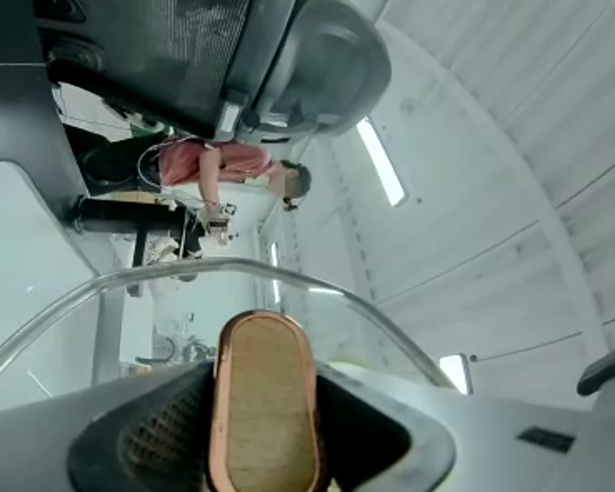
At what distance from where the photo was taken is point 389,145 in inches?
106.80

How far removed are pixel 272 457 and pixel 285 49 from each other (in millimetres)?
330

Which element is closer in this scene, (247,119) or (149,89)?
(247,119)

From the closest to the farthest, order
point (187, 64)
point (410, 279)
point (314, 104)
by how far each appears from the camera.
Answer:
1. point (187, 64)
2. point (314, 104)
3. point (410, 279)

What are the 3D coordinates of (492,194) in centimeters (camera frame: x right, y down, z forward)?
(139.5, -37.0, 170.0)

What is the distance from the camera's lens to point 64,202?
0.255 metres

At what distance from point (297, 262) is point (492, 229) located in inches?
125.90

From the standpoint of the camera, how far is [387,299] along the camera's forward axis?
2.629 m

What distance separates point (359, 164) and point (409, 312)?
191.2cm

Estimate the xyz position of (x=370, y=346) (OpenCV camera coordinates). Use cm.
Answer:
(68.9, 105.9, 259.8)

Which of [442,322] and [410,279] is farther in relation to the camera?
[410,279]

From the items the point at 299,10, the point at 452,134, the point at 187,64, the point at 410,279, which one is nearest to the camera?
the point at 299,10

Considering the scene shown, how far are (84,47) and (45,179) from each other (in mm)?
278

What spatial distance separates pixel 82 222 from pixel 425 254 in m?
2.417

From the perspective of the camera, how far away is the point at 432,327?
6.903 feet

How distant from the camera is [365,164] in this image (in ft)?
10.091

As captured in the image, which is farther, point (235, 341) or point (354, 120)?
point (354, 120)

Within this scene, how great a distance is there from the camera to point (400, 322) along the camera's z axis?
2424 millimetres

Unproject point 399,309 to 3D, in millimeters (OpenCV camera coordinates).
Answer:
(925, 631, 2474)

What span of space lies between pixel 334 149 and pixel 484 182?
243.1cm

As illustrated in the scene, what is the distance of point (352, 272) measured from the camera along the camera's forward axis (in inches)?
116.47

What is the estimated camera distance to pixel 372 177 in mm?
2951

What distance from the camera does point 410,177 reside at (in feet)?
8.001
